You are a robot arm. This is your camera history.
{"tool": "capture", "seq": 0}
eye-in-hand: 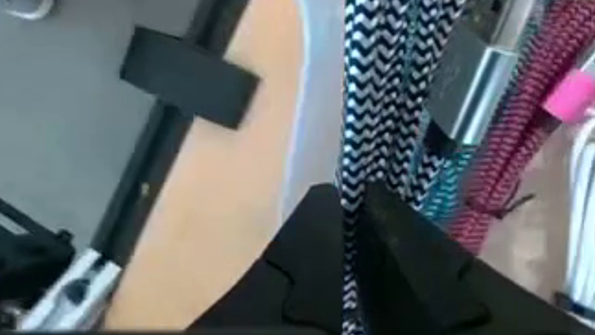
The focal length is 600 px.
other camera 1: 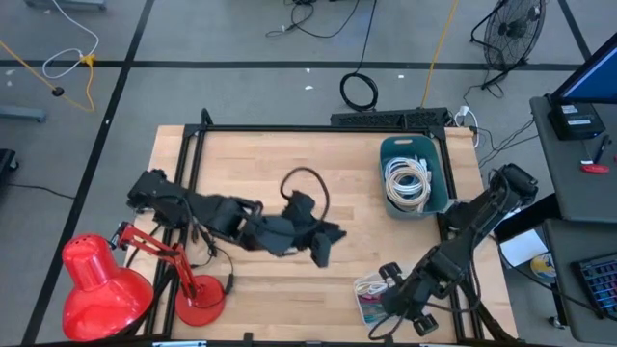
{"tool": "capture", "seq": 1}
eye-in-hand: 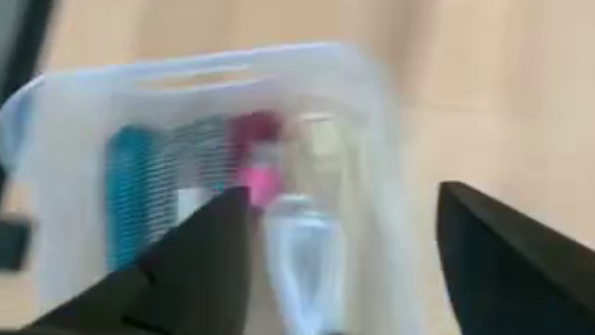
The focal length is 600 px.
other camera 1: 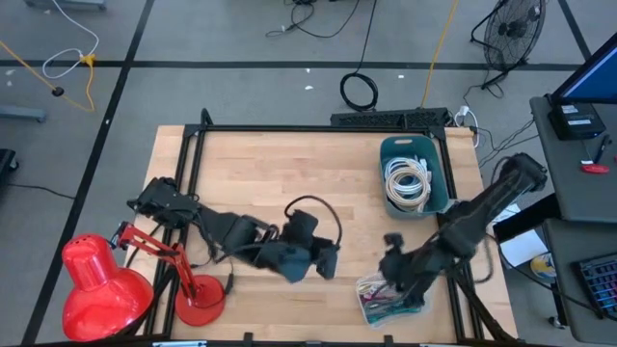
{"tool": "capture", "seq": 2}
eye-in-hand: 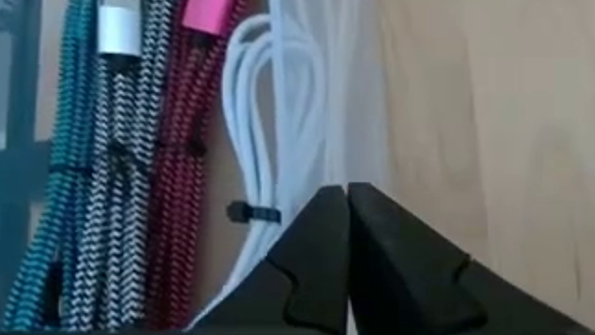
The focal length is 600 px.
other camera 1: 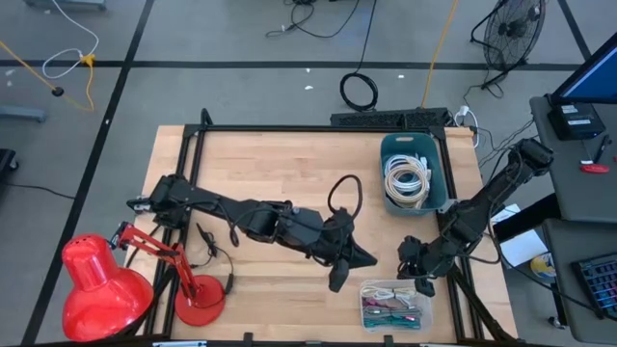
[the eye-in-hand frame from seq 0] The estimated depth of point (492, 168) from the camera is 20.7 centimeters.
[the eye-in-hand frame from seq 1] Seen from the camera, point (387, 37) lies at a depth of 28.2 centimeters.
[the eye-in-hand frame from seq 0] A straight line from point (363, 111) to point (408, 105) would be 1.5 centimeters long.
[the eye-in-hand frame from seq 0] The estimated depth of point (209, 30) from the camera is 25.0 centimeters.
